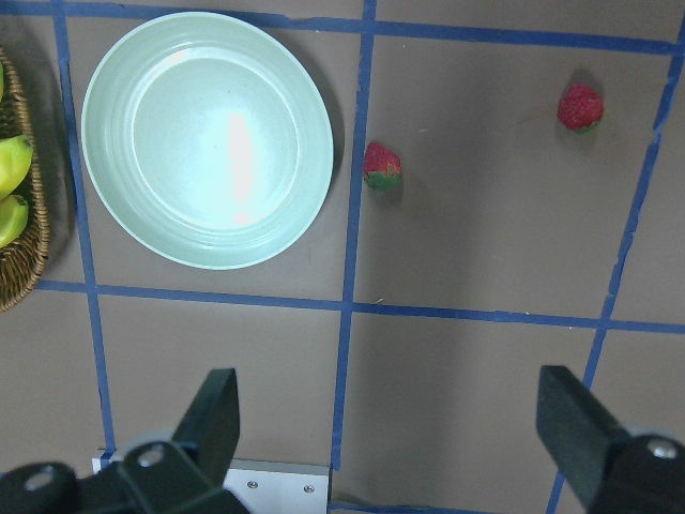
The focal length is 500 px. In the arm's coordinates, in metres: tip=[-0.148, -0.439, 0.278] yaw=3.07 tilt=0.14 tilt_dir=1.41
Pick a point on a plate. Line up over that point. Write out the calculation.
Plate: at (208, 139)
Spot straight below the gripper: (375, 190)
Error right in the picture ≈ -0.136 m
Error up in the picture ≈ 0.045 m
Picture right, in the arm's axes = (cos(yaw), sin(yaw)) = (cos(3.07), sin(3.07)) = (-0.997, 0.072)
Picture up, in the arm's axes = (-sin(yaw), cos(yaw)) = (-0.072, -0.997)
Move = error right × picture right + error up × picture up = -0.136 × (-0.997, 0.072) + 0.045 × (-0.072, -0.997) = (0.132, -0.055) m
Goal = tip + move = (-0.148, -0.439) + (0.132, -0.055) = (-0.016, -0.494) m
Length of the move = √(0.132² + (-0.055)²) = 0.143 m
Lined up before the move (within 0.02 m)? 0.143 ≥ 0.02, so no
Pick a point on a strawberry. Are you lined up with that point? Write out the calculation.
Strawberry: at (581, 106)
Spot straight below the gripper: (375, 190)
Error right in the picture ≈ 0.152 m
Error up in the picture ≈ 0.066 m
Picture right, in the arm's axes = (cos(yaw), sin(yaw)) = (cos(3.07), sin(3.07)) = (-0.997, 0.072)
Picture up, in the arm's axes = (-sin(yaw), cos(yaw)) = (-0.072, -0.997)
Move = error right × picture right + error up × picture up = 0.152 × (-0.997, 0.072) + 0.066 × (-0.072, -0.997) = (-0.156, -0.055) m
Goal = tip + move = (-0.148, -0.439) + (-0.156, -0.055) = (-0.304, -0.494) m
Length of the move = √((-0.156)² + (-0.055)²) = 0.165 m
Lined up (within 0.02 m)? 0.165 ≥ 0.02, so no
